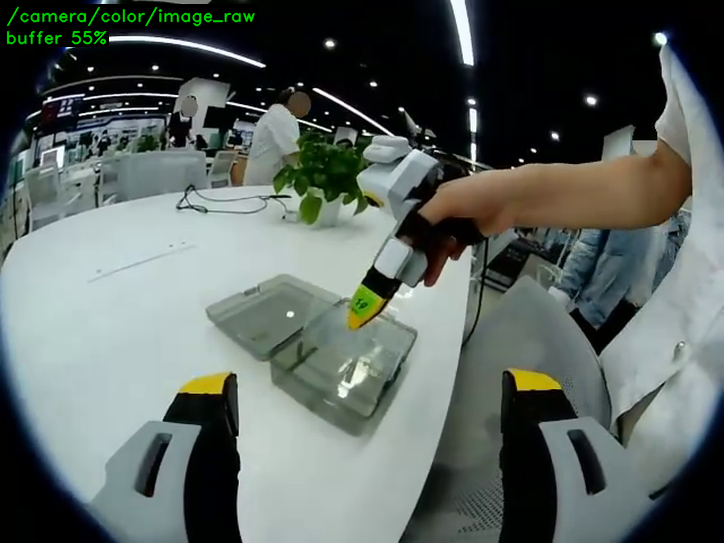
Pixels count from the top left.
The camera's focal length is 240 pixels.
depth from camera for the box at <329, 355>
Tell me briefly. Depth: 284 millimeters.
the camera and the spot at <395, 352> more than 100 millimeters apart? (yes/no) Yes
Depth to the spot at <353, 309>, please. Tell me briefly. Maybe 216 millimeters.
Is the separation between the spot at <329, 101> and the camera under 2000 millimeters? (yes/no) No
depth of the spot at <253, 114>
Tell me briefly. The spot at <253, 114> sits about 4185 millimeters away.
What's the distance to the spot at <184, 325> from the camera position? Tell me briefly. Maybe 240 millimeters.
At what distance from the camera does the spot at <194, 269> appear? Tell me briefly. I'd estimate 350 millimeters.
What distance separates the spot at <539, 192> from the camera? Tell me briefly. About 166 millimeters.
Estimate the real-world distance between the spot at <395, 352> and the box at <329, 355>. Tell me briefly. ~92 millimeters
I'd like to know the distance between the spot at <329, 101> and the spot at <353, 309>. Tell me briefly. roughly 5480 millimeters
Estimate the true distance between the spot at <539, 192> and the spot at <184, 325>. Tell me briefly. Somewhere around 426 millimeters.
